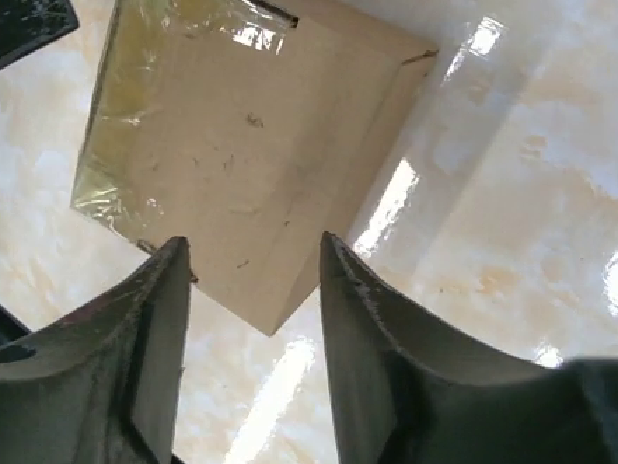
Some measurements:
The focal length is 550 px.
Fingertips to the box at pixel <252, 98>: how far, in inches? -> 2.3 in
